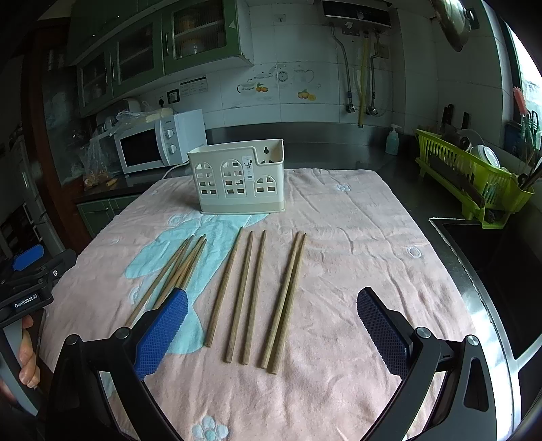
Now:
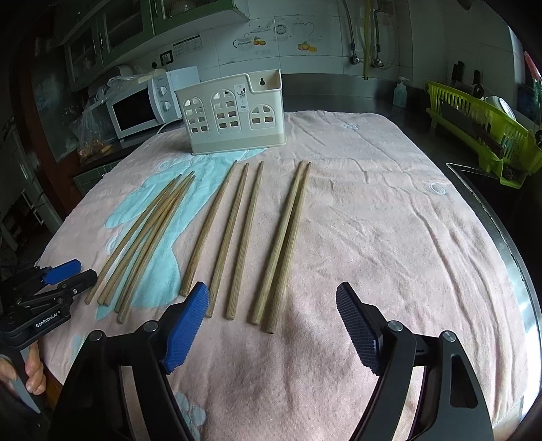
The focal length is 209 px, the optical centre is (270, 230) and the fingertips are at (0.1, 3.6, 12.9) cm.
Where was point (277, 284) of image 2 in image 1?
[278, 340]
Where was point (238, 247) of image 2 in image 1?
[249, 310]
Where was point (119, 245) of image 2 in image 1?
[142, 297]
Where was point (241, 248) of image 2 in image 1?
[251, 311]
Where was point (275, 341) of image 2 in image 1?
[278, 379]
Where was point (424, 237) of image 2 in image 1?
[395, 299]
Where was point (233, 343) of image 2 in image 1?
[248, 381]
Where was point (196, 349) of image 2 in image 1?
[219, 385]
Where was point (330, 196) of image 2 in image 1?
[321, 267]
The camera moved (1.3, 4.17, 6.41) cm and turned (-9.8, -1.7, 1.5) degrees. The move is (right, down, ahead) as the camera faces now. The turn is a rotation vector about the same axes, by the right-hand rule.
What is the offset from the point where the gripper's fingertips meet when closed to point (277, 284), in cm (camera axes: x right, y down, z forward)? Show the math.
In image 1: (278, 340)
Lens distortion: too large to triangulate
Estimated depth ~ 16.7 cm
Right of the camera = (x - centre x) * depth / focal length = (277 - 270) * 16.7 / 209 = 0.6 cm
Down from the camera = (y - centre y) * depth / focal length = (284 - 230) * 16.7 / 209 = 4.3 cm
Offset = (right, down, depth) - fingertips = (0.6, 4.3, 16.7) - (0.1, 3.6, 12.9) = (0.5, 0.7, 3.8) cm
If I closed now, would that point be between the fingertips? no
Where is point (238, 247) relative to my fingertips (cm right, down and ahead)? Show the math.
In image 1: (249, 310)
Lens distortion: too large to triangulate
Estimated depth ~ 20.3 cm
Right of the camera = (x - centre x) * depth / focal length = (238 - 270) * 20.3 / 209 = -3.1 cm
Down from the camera = (y - centre y) * depth / focal length = (247 - 230) * 20.3 / 209 = 1.7 cm
Offset = (right, down, depth) - fingertips = (-3.1, 1.7, 20.3) - (0.1, 3.6, 12.9) = (-3.2, -1.9, 7.4) cm
If I closed now, would that point be between the fingertips? no
